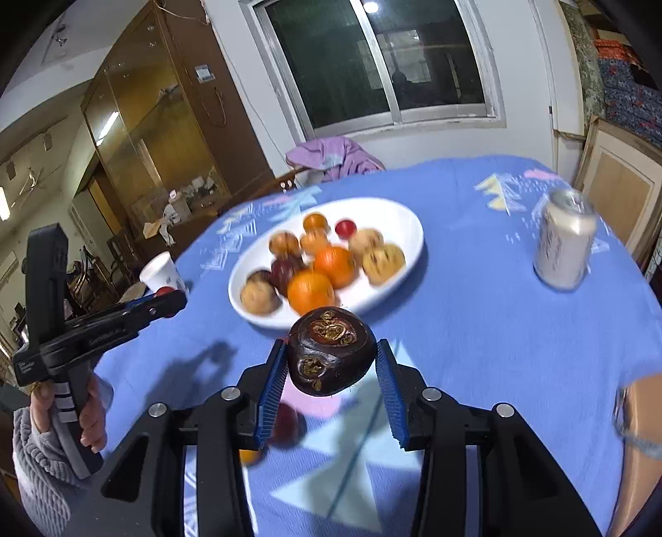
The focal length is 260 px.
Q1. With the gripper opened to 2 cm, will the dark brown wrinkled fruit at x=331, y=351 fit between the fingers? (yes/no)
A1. No.

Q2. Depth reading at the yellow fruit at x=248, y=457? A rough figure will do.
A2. 16 cm.

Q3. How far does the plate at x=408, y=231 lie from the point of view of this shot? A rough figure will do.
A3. 30 cm.

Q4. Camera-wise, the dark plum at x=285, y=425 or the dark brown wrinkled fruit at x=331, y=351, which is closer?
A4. The dark brown wrinkled fruit.

